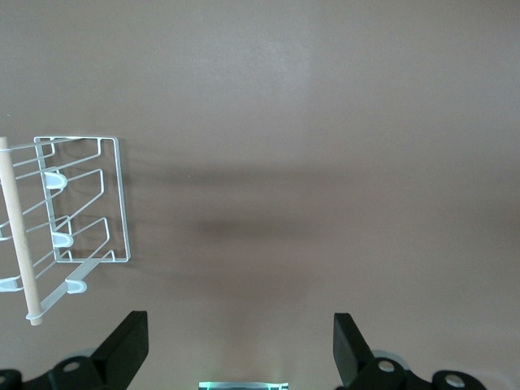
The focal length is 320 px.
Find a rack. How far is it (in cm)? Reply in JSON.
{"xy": [76, 170], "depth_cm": 53.4}
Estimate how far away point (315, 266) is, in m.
0.600
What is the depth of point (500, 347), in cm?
66.5
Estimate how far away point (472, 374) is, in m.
0.685
